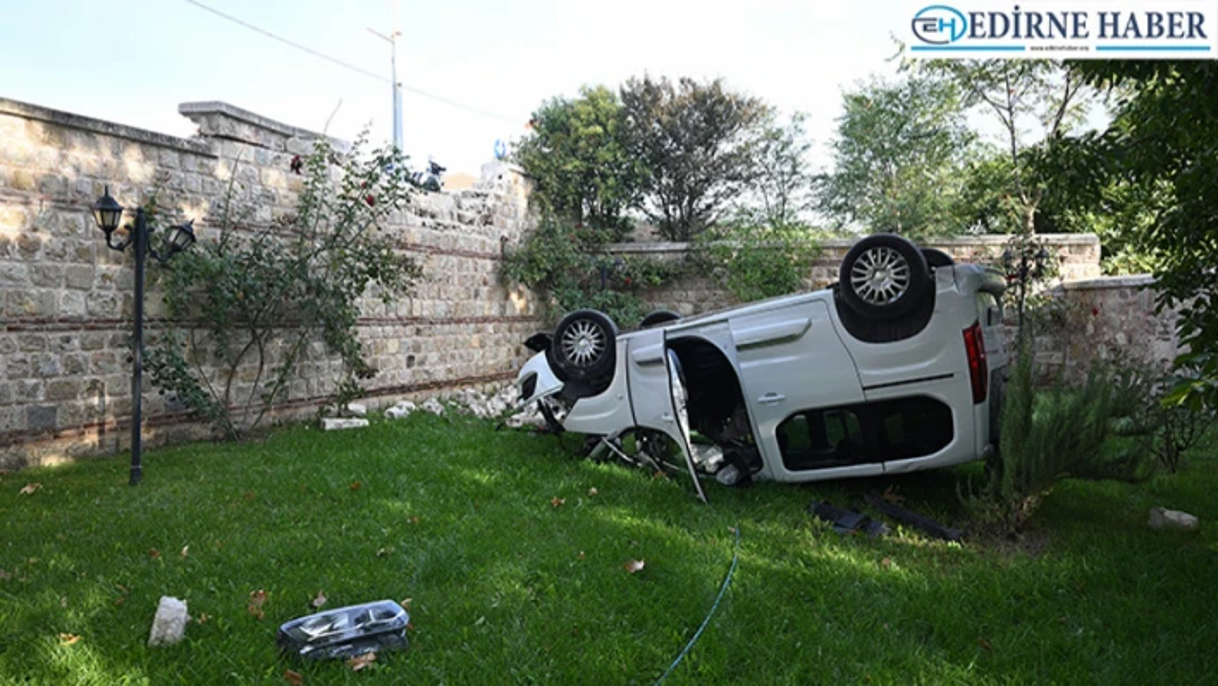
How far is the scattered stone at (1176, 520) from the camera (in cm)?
455.9
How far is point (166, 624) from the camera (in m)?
3.04
